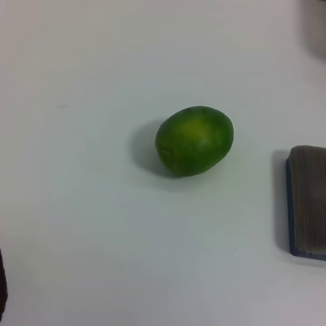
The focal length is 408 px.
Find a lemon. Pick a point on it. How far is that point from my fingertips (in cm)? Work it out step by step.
Where the fingertips would meet: pixel (174, 270), depth ≈ 12.0 cm
Lemon: pixel (194, 140), depth ≈ 28.1 cm
Ahead = object depth − fingertip depth = 28.1 − 12.0 = 16.1 cm
Right of the fingertips ≈ 2.0 cm
Down from the fingertips ≈ -4.8 cm
Straight-line distance = √(ahead² + right² + down²) = √(16.1² + 2.0² + (-4.8)²) = 16.9 cm
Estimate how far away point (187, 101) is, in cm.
36.0
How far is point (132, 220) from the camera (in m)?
0.30
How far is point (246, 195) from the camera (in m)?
0.31
